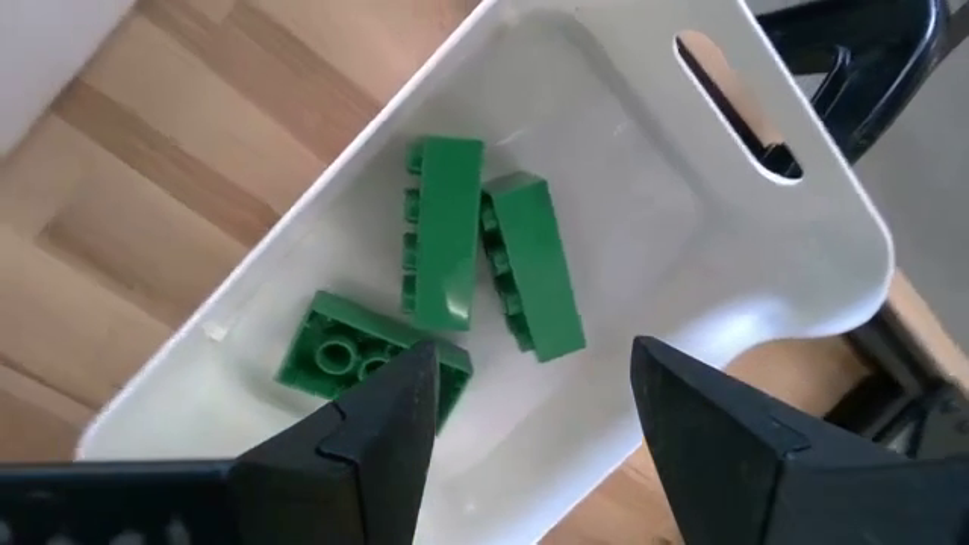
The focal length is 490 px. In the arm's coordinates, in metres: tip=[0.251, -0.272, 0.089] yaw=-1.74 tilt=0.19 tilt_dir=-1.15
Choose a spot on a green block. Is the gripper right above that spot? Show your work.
Green block: at (520, 226)
Spot straight below the gripper: (492, 274)
Error right in the picture ≈ 0.008 m
Error up in the picture ≈ 0.019 m
Picture right, in the arm's axes = (cos(yaw), sin(yaw)) = (cos(-1.74), sin(-1.74)) = (-0.168, -0.986)
Picture up, in the arm's axes = (-sin(yaw), cos(yaw)) = (0.986, -0.168)
Move = error right × picture right + error up × picture up = 0.008 × (-0.168, -0.986) + 0.019 × (0.986, -0.168) = (0.017, -0.011) m
New position = tip + move = (0.251, -0.272) + (0.017, -0.011) = (0.268, -0.283) m
Distance to move = √(0.017² + (-0.011)²) = 0.02025 m
Lined up (within 0.02 m)? 0.02025 ≥ 0.02, so no
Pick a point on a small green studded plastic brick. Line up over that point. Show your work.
Small green studded plastic brick: at (348, 339)
Spot straight below the gripper: (492, 274)
Error right in the picture ≈ -0.053 m
Error up in the picture ≈ -0.024 m
Picture right, in the arm's axes = (cos(yaw), sin(yaw)) = (cos(-1.74), sin(-1.74)) = (-0.168, -0.986)
Picture up, in the arm's axes = (-sin(yaw), cos(yaw)) = (0.986, -0.168)
Move = error right × picture right + error up × picture up = -0.053 × (-0.168, -0.986) + (-0.024) × (0.986, -0.168) = (-0.015, 0.056) m
New position = tip + move = (0.251, -0.272) + (-0.015, 0.056) = (0.236, -0.216) m
Distance to move = √((-0.015)² + 0.056²) = 0.058 m
Already lined up (within 0.02 m)? 0.058 ≥ 0.02, so no
